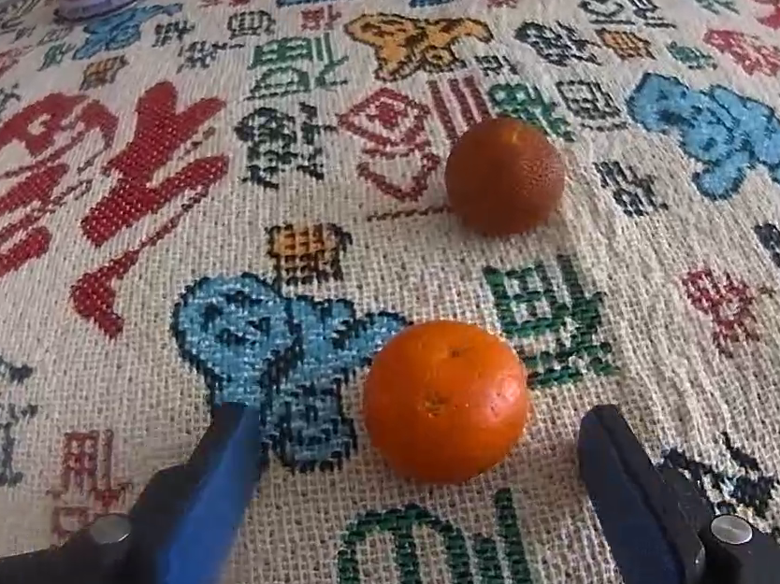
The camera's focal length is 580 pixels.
**Question:** Estimate the orange at (447, 391)'s real width, not how big it looks in the image.
**Answer:** 1.2 in.

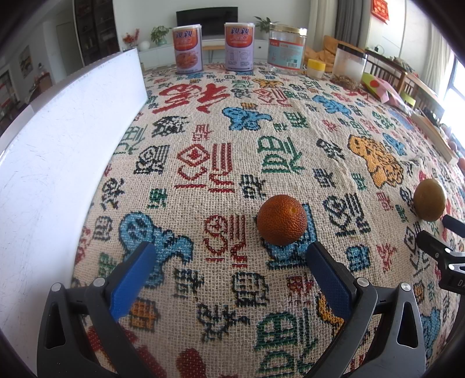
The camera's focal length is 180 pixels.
**Question:** Estimate the small orange fruit at (281, 218)'s real width, not how big it looks in the image.
**Answer:** 1.2 in.

